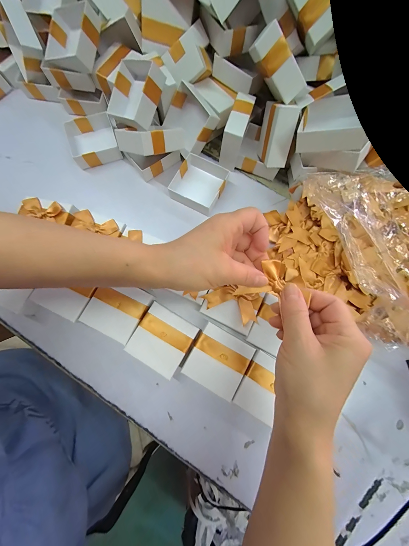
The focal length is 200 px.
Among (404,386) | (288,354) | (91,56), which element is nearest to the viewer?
(288,354)

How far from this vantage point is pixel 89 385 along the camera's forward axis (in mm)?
261

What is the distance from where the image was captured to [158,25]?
277 mm

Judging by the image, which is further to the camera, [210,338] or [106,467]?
[106,467]

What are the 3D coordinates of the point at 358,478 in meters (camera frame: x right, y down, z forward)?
(0.189, 0.252, 0.243)

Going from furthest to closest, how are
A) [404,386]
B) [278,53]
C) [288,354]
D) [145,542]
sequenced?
[145,542] → [404,386] → [278,53] → [288,354]

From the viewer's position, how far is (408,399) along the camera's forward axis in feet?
0.855

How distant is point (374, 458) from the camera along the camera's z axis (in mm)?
247

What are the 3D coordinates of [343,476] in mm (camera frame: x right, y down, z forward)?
(172, 250, 243)

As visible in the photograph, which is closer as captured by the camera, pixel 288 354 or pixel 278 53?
pixel 288 354

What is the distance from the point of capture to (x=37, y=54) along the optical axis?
29.7 cm

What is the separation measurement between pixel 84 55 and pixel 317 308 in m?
0.458

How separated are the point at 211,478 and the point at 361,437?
0.198 m

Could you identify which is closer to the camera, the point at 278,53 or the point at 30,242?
the point at 30,242

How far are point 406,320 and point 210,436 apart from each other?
0.939 feet

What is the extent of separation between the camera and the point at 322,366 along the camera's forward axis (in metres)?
0.138

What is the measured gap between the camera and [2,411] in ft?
0.726

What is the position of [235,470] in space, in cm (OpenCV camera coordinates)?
(3.8, 24.2, 24.3)

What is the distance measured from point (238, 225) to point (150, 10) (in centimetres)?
37.8

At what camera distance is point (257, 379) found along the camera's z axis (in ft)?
0.803

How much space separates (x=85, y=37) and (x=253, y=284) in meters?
0.412

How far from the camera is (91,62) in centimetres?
30.1

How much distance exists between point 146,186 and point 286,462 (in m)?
0.408
